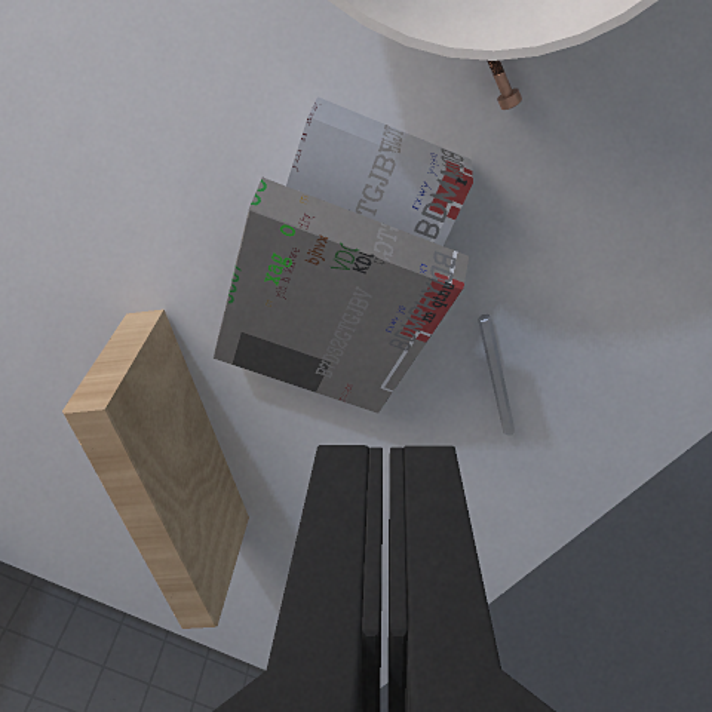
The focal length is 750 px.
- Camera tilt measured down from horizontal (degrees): 54
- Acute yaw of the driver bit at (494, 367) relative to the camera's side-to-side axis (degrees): 74
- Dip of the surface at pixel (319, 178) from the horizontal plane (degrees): 0
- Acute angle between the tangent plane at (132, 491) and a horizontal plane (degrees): 0
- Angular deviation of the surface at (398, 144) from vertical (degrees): 1
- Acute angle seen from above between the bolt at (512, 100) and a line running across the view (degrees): 61
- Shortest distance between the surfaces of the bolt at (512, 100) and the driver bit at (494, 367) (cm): 10.3
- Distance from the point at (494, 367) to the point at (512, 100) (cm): 13.7
